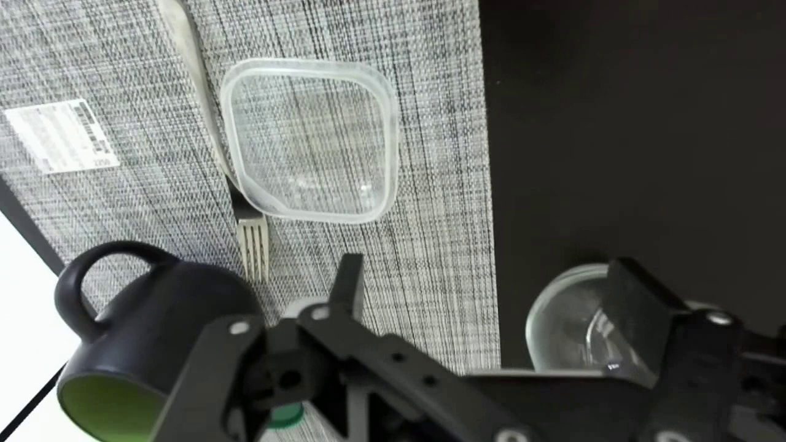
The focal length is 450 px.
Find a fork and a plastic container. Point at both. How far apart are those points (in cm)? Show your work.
Fork: pixel (253, 245), depth ≈ 31.4 cm
Plastic container: pixel (312, 145), depth ≈ 26.8 cm
Offset across the image ≈ 7.9 cm
Depth offset = 31.4 − 26.8 = 4.6 cm
Straight-line distance = √(offset across the image² + depth offset²) = √(7.9² + 4.6²) = 9.1 cm
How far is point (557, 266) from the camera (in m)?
0.29
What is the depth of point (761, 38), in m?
0.20
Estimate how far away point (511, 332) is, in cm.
33.2
